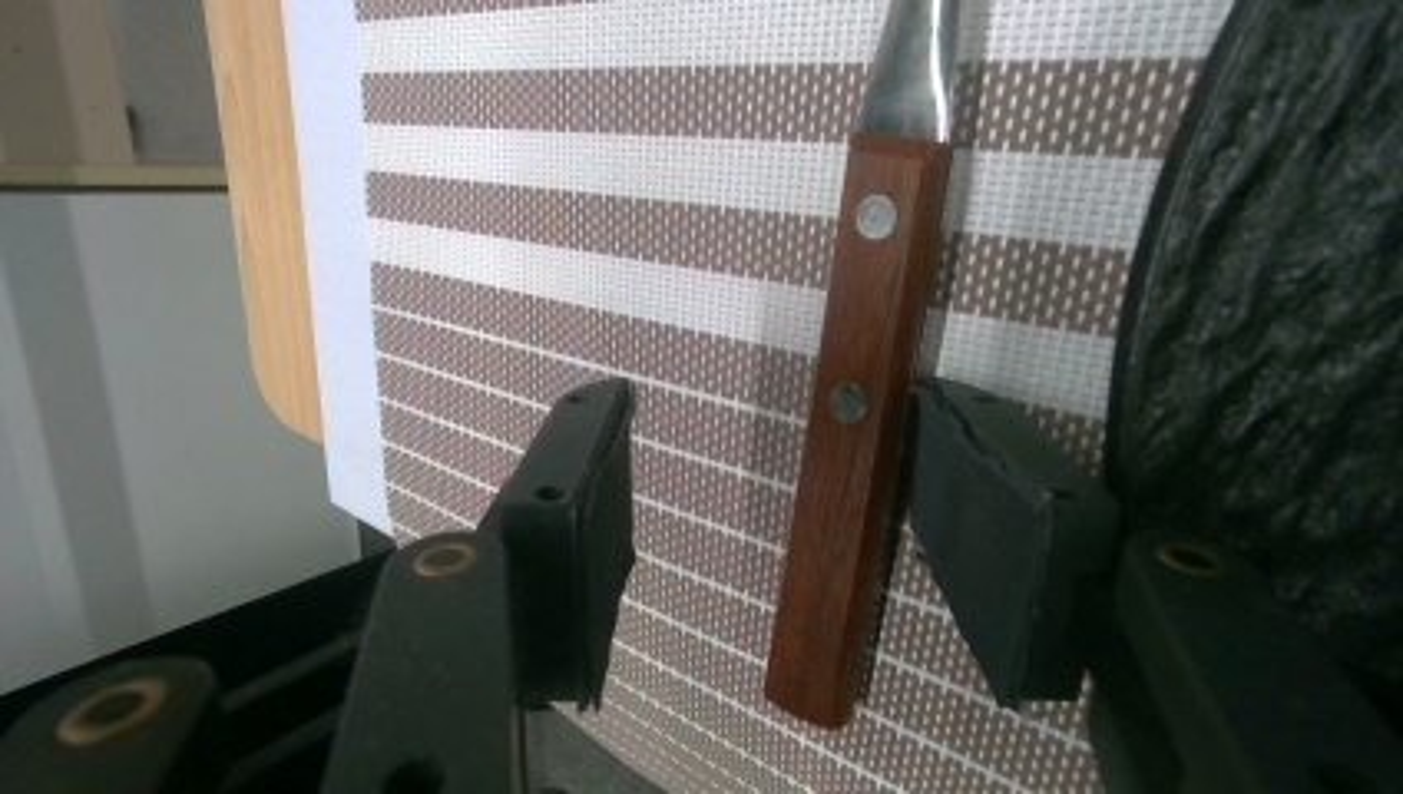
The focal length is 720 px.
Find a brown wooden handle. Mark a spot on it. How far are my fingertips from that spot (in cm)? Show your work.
Where the fingertips would meet: pixel (763, 444), depth ≈ 11.4 cm
Brown wooden handle: pixel (898, 167), depth ≈ 9.5 cm
Forward = object depth − fingertip depth = 9.5 − 11.4 = -1.9 cm
Right of the fingertips ≈ 1.6 cm
Down from the fingertips ≈ -3.8 cm
Distance = √(forward² + right² + down²) = √((-1.9)² + 1.6² + (-3.8)²) = 4.5 cm
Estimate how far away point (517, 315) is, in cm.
16.0
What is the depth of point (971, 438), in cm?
8.0
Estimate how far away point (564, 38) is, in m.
0.136
